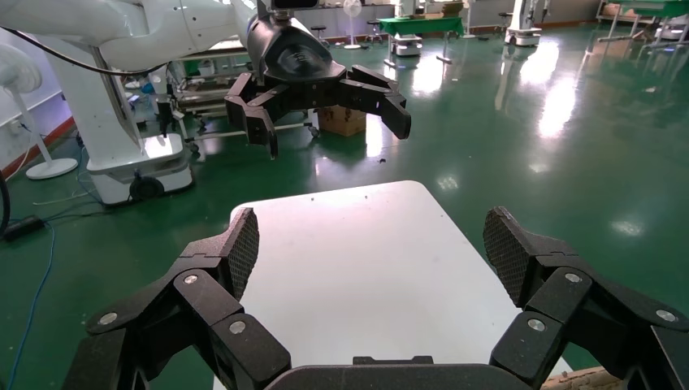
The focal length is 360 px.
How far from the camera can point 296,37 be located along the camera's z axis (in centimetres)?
34.4

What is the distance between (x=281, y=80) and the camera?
0.327 metres
